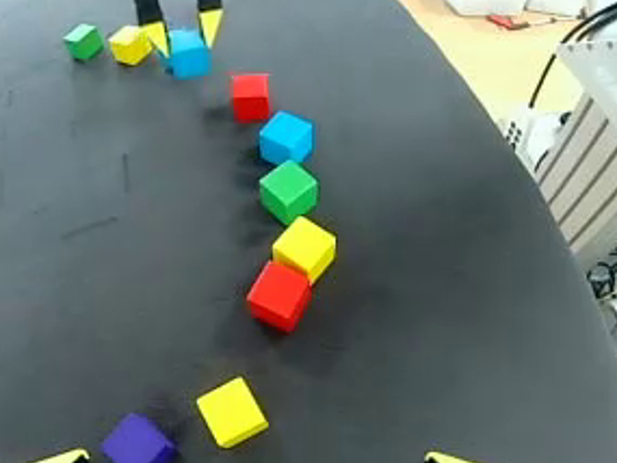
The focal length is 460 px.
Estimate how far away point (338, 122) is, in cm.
37.0
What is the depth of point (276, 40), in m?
0.426
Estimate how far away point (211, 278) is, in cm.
32.4
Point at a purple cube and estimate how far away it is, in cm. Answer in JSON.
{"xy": [135, 444], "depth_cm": 25.4}
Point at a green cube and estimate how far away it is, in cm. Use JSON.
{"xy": [289, 191], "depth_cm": 31.2}
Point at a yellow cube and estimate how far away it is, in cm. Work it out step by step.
Position in the image: (230, 412)
Endpoints: (217, 387), (246, 440)
Apparent size = √((246 - 217)² + (440 - 387)²) = 60 px
Actual size ≈ 3.6 cm
Distance = focal length × actual size / apparent size = 460 × 3.6 / 60 = 27.6 cm
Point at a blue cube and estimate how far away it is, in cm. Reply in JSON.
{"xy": [289, 137], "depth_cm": 33.1}
